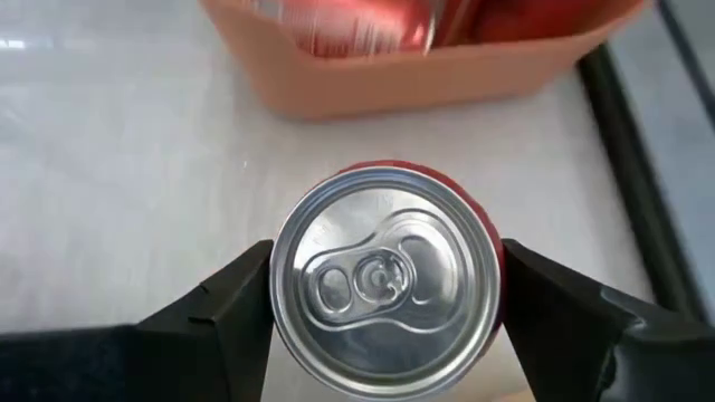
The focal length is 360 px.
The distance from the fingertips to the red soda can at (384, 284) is 2.0 centimeters.
